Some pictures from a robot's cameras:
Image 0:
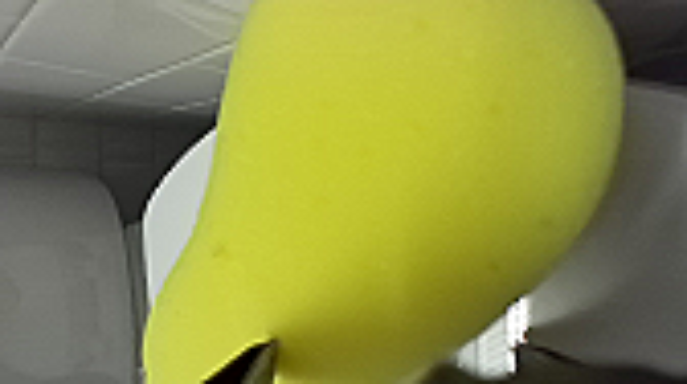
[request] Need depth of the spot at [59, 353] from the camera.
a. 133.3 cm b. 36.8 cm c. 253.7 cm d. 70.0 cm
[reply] b.
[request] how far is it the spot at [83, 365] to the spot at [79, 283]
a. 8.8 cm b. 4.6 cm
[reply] a.
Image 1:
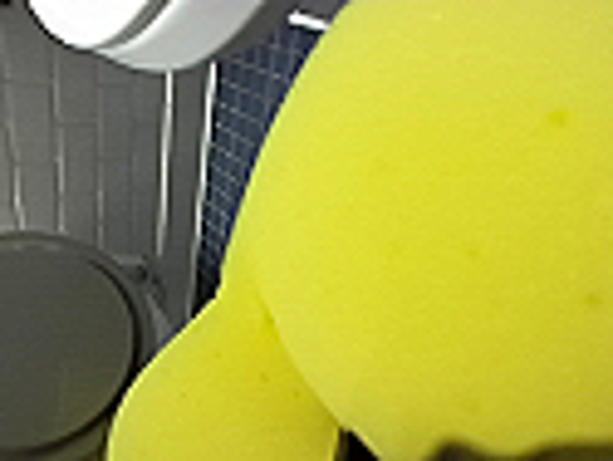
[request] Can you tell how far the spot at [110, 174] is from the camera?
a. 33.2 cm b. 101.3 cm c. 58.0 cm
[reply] b.
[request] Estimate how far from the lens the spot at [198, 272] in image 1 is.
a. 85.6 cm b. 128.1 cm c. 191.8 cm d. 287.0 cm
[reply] b.
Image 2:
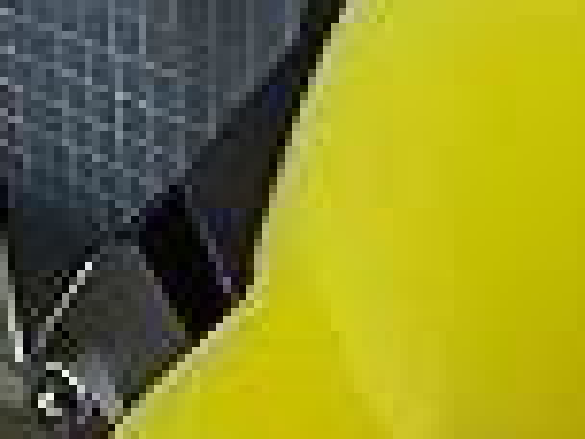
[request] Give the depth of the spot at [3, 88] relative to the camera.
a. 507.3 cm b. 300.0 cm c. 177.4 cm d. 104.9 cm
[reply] d.
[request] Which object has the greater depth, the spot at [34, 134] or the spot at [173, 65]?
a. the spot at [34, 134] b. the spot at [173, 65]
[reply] a.
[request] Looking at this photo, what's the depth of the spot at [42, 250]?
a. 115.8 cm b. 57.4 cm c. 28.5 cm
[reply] a.
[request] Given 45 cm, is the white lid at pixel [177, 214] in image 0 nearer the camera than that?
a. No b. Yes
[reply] b.
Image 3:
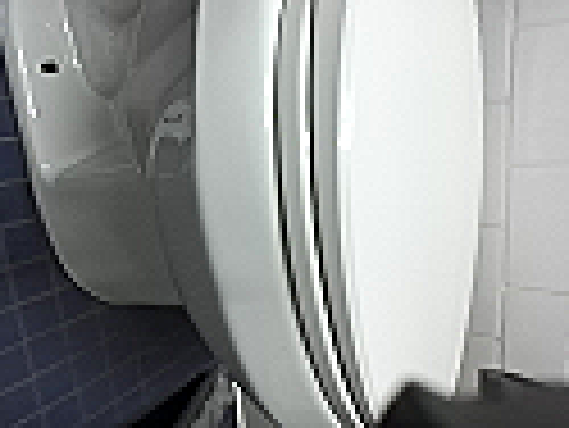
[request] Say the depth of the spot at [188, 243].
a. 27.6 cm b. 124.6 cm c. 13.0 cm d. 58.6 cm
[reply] a.
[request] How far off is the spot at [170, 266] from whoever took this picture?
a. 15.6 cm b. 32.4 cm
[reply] b.
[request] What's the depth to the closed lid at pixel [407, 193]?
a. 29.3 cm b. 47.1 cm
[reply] a.
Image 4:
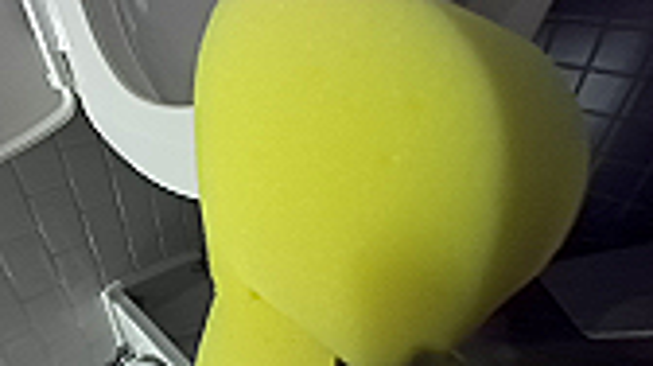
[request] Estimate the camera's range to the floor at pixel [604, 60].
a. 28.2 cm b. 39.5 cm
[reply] b.
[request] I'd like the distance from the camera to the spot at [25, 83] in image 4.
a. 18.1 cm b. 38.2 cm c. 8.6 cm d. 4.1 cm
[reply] b.
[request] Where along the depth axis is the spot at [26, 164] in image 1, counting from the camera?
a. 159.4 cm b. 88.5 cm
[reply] b.
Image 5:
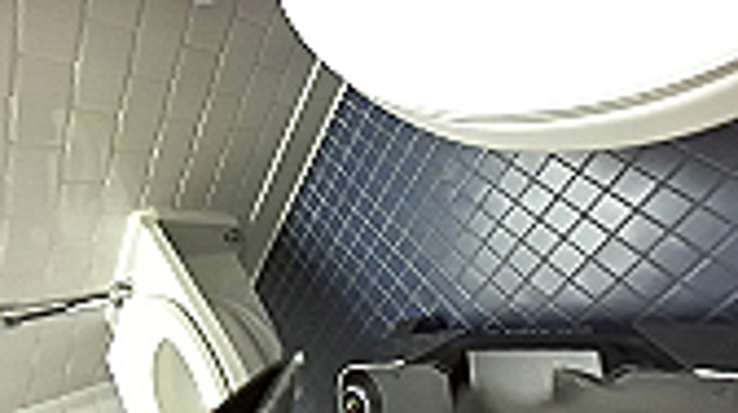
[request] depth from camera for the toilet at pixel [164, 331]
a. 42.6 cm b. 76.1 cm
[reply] b.
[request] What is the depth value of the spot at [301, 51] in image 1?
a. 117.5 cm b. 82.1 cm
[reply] b.
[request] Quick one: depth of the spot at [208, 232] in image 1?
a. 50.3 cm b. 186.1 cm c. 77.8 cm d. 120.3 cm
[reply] d.
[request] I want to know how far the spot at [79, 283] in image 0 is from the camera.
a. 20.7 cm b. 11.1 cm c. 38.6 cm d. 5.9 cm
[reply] c.
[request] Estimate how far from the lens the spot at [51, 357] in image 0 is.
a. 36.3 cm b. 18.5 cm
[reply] a.
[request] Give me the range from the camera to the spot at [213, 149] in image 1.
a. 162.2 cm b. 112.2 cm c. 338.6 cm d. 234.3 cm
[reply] b.
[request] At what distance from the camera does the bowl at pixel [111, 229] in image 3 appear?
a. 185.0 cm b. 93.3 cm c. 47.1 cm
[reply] c.
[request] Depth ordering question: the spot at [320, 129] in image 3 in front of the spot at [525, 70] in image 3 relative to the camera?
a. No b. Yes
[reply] b.
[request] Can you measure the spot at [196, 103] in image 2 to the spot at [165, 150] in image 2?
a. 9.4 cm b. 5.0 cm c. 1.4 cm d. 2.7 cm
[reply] a.
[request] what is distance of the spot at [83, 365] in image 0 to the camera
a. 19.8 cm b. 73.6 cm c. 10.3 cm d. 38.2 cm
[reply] d.
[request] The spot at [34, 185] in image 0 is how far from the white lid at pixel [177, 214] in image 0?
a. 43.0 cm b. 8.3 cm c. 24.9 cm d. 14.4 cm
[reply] c.
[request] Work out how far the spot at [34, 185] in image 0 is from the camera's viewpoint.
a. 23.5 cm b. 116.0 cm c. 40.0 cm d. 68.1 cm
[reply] c.
